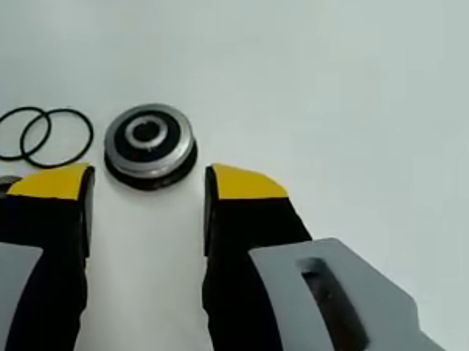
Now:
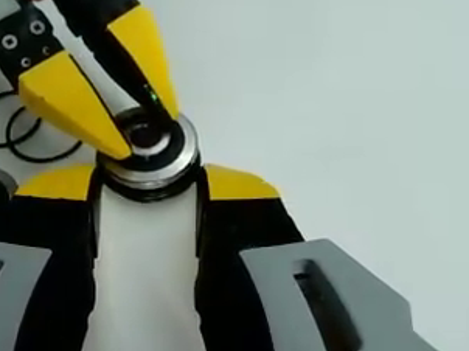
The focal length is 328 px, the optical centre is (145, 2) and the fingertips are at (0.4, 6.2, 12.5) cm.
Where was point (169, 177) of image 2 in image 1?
[169, 165]
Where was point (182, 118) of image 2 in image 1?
[177, 113]
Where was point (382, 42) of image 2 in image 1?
[365, 23]
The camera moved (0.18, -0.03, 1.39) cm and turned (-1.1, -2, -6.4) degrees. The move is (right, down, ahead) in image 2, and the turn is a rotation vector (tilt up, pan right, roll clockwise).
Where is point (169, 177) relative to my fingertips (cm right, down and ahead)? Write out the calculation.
In image 1: (169, 165)
Lens distortion: too large to triangulate
Depth by eye: about 11.1 cm
Right of the camera: about 0.9 cm
Down from the camera: about 6.6 cm
From the fingertips = (right, down, depth) - fingertips = (0.9, 6.6, 11.1) - (0.4, 6.2, 12.5) = (0.5, 0.4, -1.4) cm
Would closing now pinch that exact spot? yes
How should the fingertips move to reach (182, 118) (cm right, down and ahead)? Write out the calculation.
In image 1: (177, 113)
Lens distortion: small
With the camera's turn undone = (177, 113) rotated by (1.1, 2, 6.4) degrees = (176, 110)
Shift in y = 110 - 118 = -8 px, too small to triangulate
Depth by eye: about 13.4 cm
Right of the camera: about 1.6 cm
Down from the camera: about 5.0 cm
From the fingertips = (right, down, depth) - fingertips = (1.6, 5.0, 13.4) - (0.4, 6.2, 12.5) = (1.2, -1.2, 0.9) cm
Would closing now pinch that exact spot? maybe
